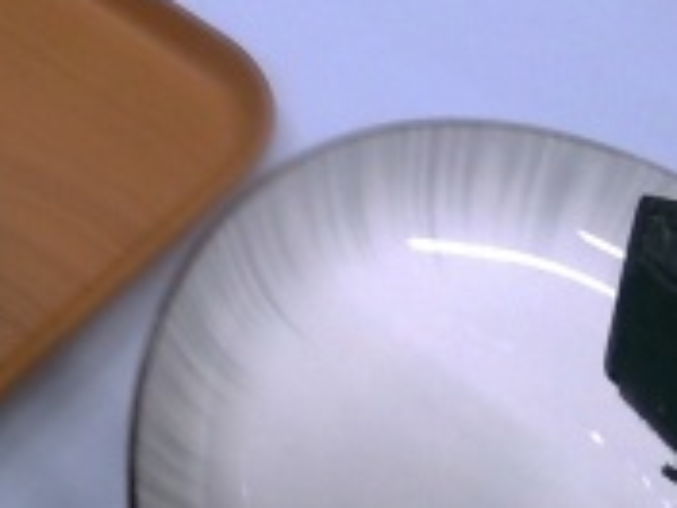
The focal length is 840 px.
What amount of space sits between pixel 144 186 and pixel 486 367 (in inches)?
3.64

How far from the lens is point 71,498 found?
161mm

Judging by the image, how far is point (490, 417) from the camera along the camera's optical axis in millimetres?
193

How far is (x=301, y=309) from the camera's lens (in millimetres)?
185

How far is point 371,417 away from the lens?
0.602 ft

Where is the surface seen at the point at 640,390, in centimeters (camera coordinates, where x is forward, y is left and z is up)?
(9.7, -3.2, -1.4)

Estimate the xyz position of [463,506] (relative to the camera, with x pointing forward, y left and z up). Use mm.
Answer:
(181, -25, -51)

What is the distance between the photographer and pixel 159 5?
0.24 m

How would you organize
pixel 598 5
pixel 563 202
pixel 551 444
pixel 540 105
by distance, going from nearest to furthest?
1. pixel 551 444
2. pixel 563 202
3. pixel 540 105
4. pixel 598 5

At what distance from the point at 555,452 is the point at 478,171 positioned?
0.221ft

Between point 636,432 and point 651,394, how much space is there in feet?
0.36

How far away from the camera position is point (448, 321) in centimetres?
20.1

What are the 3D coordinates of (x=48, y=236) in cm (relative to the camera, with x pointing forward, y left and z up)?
(19.0, 6.9, 0.4)

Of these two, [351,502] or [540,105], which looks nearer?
[351,502]

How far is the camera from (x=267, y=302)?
7.05 inches

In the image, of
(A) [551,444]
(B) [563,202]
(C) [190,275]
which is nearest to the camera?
(C) [190,275]

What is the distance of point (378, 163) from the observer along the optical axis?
0.20m

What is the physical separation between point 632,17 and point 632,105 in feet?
0.17

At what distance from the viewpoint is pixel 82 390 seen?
0.17 meters

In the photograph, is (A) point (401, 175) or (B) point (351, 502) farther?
(A) point (401, 175)

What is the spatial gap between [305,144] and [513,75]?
0.277ft

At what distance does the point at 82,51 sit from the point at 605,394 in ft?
0.53

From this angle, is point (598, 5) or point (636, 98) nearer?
point (636, 98)
